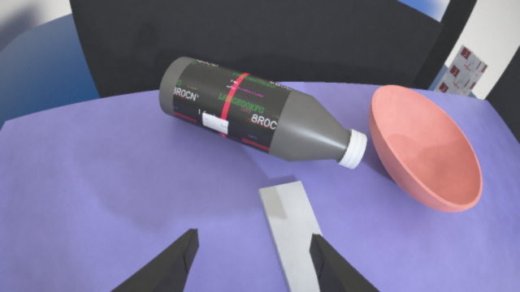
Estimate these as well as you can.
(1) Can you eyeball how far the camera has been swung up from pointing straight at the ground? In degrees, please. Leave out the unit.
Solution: 39
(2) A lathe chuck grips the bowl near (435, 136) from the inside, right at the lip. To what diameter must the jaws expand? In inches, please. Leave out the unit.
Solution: 5.7
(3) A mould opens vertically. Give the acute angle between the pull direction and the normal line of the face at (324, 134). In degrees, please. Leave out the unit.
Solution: 45
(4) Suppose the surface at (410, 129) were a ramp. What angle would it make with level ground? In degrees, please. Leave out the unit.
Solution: 36
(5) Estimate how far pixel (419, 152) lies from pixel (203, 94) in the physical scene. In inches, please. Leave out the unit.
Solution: 9.2
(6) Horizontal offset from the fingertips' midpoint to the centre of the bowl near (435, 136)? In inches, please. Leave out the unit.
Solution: 7.3
